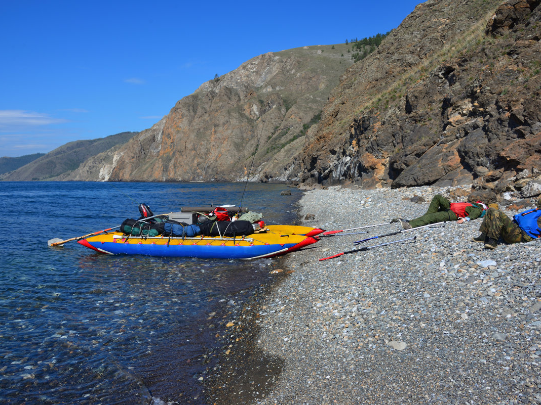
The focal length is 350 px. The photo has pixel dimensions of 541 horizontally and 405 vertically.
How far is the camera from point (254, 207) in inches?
1090

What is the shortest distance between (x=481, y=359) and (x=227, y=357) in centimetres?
394

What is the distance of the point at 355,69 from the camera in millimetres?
45036

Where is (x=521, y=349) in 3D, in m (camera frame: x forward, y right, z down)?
(4.45, 3.15, 1.85)

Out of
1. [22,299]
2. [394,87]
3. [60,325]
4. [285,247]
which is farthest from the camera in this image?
[394,87]

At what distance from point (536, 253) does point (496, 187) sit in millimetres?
5956

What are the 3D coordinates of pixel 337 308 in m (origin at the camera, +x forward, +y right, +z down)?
(6.84, 1.31, 2.08)

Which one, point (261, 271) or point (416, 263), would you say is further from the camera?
point (261, 271)

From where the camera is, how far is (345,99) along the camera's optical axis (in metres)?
41.2

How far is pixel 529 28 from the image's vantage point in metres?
15.6

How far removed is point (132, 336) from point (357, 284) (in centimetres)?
493

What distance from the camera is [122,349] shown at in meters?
6.70

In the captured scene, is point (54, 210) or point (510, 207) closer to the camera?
point (510, 207)

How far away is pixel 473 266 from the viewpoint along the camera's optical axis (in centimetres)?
679

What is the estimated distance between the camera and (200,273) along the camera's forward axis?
37.3 feet

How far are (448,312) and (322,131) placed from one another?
3999 cm

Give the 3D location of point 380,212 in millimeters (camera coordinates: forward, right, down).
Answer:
(15470, 4860, 446)

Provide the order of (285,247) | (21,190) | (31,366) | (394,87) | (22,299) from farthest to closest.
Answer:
(21,190) > (394,87) > (285,247) > (22,299) > (31,366)

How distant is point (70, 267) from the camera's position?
42.1 feet

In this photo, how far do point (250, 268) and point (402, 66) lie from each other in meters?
30.4

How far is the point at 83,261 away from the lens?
45.1 feet

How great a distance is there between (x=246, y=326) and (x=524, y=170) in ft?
34.1
